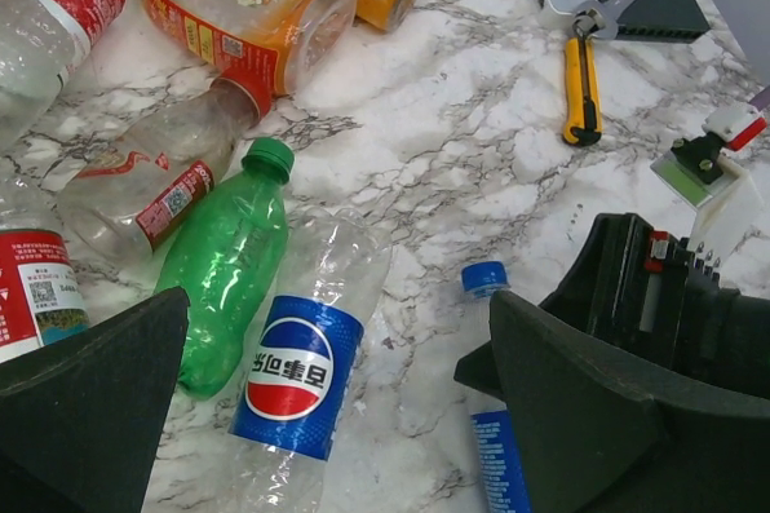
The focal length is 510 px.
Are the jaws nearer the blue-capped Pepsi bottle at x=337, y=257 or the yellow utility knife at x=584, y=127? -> the blue-capped Pepsi bottle
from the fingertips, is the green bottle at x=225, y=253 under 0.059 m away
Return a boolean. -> false
